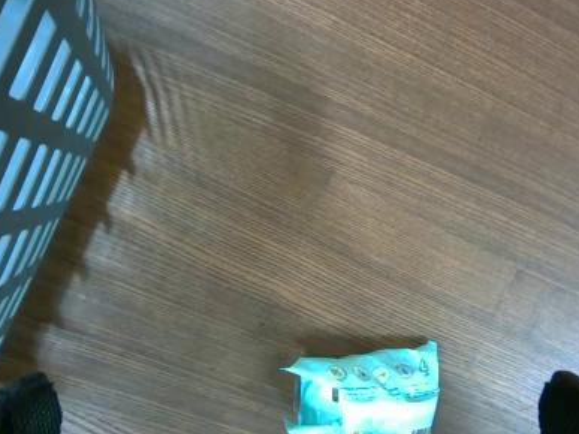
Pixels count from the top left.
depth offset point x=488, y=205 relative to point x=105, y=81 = 9.5 cm
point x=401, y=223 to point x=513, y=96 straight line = 13.1 cm
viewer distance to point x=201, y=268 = 33.3 cm
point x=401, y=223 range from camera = 35.3 cm
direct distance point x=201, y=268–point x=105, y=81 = 13.3 cm
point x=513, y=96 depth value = 36.4 cm
